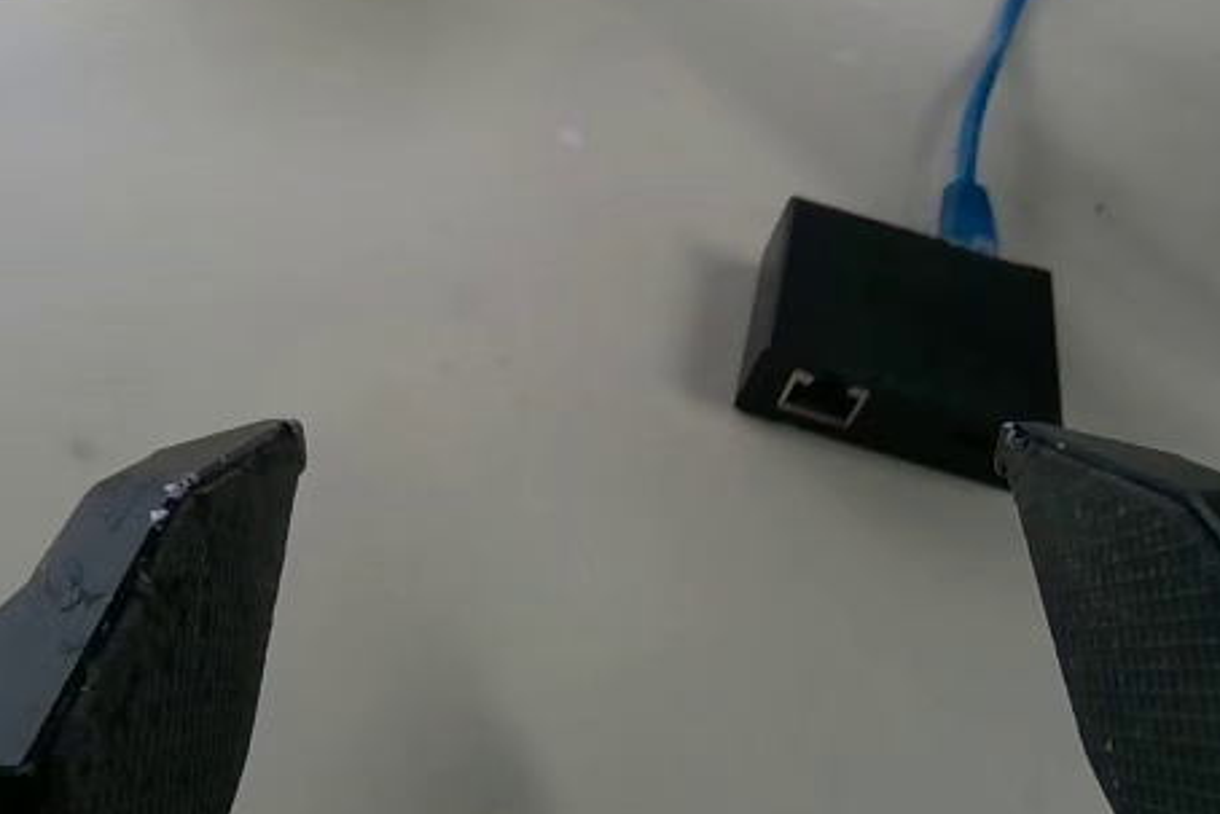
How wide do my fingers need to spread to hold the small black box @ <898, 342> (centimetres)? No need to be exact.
About 5 cm
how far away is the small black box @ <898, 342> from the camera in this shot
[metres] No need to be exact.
About 0.18 m
